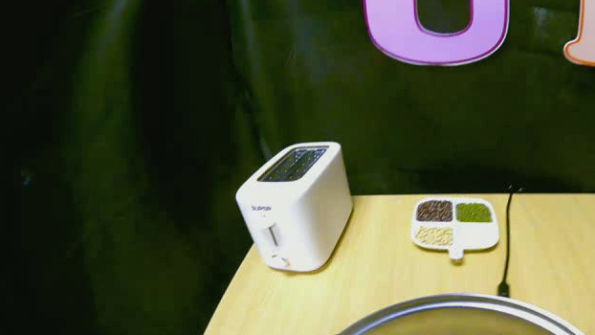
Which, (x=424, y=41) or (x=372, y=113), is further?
(x=372, y=113)

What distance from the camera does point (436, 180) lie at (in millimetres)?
623

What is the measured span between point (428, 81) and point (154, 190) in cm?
54.1

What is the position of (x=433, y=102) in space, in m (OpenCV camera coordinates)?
(0.254, -0.151, 0.546)

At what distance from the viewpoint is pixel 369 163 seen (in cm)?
67.0

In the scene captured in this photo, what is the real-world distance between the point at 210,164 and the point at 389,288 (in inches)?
17.32

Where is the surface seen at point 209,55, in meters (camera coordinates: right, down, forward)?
(-0.213, -0.271, 0.615)

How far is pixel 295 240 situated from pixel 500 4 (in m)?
0.578

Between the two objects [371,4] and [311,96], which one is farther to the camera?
[311,96]

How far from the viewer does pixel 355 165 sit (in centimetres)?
68.8

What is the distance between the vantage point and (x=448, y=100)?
0.530 metres

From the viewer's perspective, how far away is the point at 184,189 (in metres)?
0.557

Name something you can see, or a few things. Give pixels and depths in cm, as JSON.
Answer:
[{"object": "steel pot", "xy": [467, 317], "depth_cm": 22.0}, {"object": "white toaster", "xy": [295, 207], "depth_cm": 43.9}]

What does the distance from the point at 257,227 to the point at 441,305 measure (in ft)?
1.007

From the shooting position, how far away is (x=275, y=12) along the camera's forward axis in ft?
1.955

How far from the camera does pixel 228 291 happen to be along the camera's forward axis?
502mm

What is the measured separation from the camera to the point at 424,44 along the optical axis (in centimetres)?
49.9
